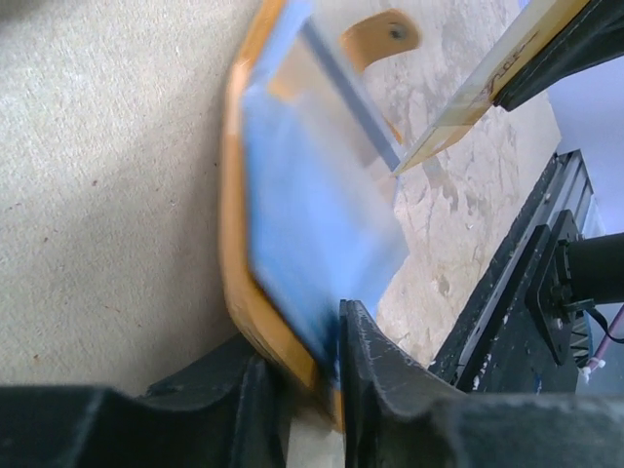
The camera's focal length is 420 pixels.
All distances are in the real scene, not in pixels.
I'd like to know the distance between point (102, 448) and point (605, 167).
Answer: 721 mm
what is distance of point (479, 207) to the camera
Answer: 305 mm
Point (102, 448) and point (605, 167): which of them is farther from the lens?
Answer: Point (605, 167)
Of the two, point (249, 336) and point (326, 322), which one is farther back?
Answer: Point (326, 322)
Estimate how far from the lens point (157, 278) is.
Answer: 124 mm
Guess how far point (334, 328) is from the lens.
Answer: 133 mm
